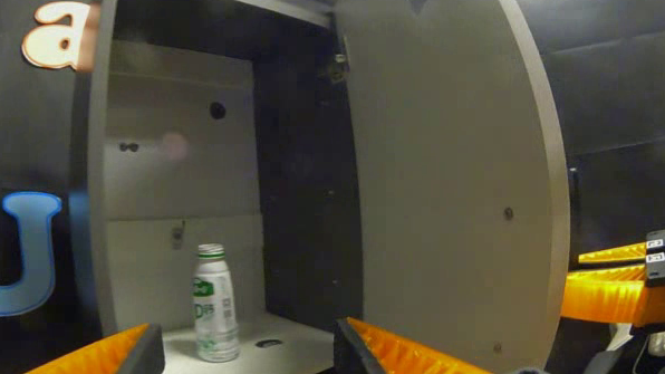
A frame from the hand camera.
Any idea how far pixel (18, 155) is from pixel (65, 93), in centimetres? Reply in plain English. Answer: Pixel (18, 155) and pixel (65, 93) are 19.3 cm apart.
Figure out whether pixel (206, 113) or pixel (252, 0) is nearer the camera. Reply in plain English. Answer: In this photo, of pixel (252, 0) and pixel (206, 113), the one closer to the camera is pixel (252, 0).
How far does the camera sit from pixel (8, 13), in centimetres? Reply in plain English. Answer: The estimated depth of pixel (8, 13) from the camera is 45.9 cm.
Is pixel (65, 93) nearer to the camera than pixel (18, 155), or the other way round? Reply in plain English. Answer: Of pixel (18, 155) and pixel (65, 93), the one in front from the camera's view is pixel (18, 155).
How long would a straight line from pixel (206, 113) to pixel (252, 0) be, in centimetres? Reply in plain English. Answer: Between pixel (206, 113) and pixel (252, 0), the distance is 29.0 cm.
